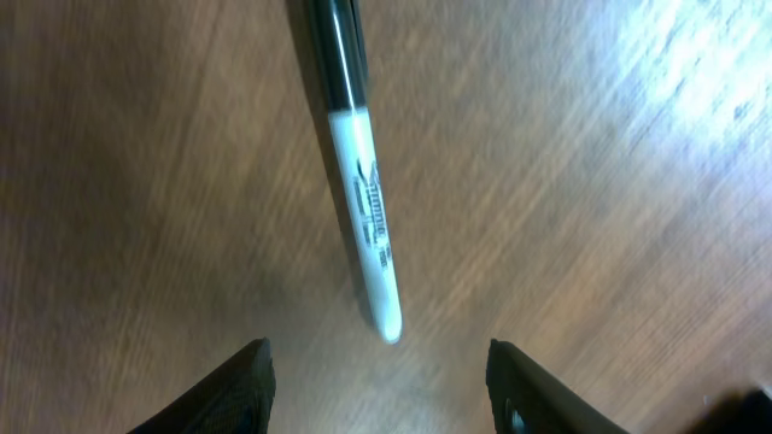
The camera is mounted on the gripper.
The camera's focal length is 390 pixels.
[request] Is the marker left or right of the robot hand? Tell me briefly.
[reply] Left for the marker.
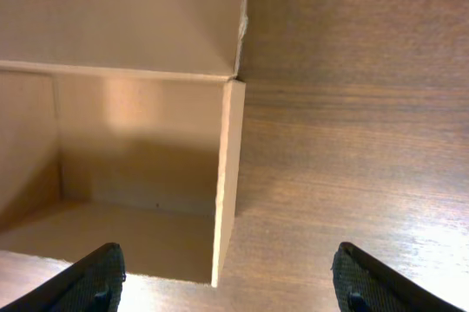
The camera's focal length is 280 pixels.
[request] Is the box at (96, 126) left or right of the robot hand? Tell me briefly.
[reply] Left for the box at (96, 126).
